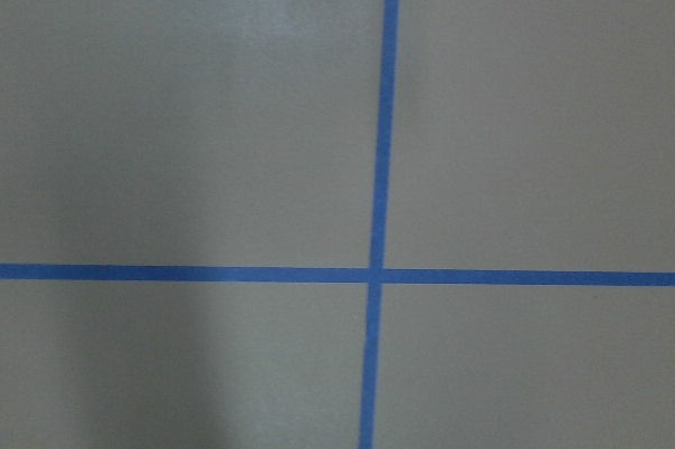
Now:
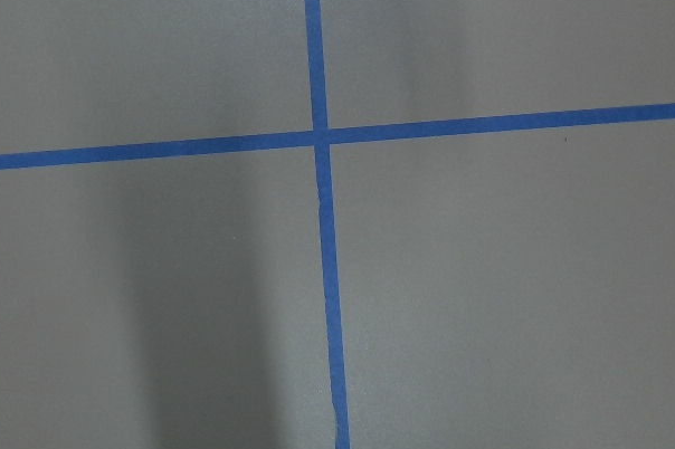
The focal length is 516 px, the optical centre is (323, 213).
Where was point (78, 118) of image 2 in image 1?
[120, 233]
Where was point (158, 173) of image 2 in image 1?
[198, 296]
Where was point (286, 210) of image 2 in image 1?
[323, 342]
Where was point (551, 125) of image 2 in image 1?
[576, 282]
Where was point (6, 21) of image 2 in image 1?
[52, 125]
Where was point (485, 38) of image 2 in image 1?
[526, 196]
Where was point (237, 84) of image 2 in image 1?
[288, 215]
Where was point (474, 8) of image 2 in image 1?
[519, 167]
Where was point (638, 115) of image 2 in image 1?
[652, 280]
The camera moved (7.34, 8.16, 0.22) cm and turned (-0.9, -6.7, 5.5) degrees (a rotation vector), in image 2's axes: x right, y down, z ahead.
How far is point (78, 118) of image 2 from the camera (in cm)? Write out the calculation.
Same point in image 1: (120, 233)
Lens distortion: small
With the camera's turn undone = (120, 233) rotated by (0.9, 6.7, -5.5) degrees = (189, 240)
Disparity in y = 240 - 118 = 122 px
Pixels from centre = 240 - 213 = 27 px
Depth = (focal length × move down - pixels from centre × move ahead) / disparity = (516 × 8.16 - 27 × 0.22) / 122 = (4210.56 - 5.94) / 122 = 4204.62 / 122 = 34.5 cm
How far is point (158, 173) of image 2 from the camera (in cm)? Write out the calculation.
Same point in image 1: (198, 296)
Lens distortion: small
With the camera's turn undone = (198, 296) rotated by (0.9, 6.7, -5.5) degrees = (268, 295)
Disparity in y = 295 - 173 = 122 px
Pixels from centre = 295 - 213 = 82 px
Depth = (focal length × move down - pixels from centre × move ahead) / disparity = (516 × 8.16 - 82 × 0.22) / 122 = (4210.56 - 18.04) / 122 = 4192.52 / 122 = 34.4 cm
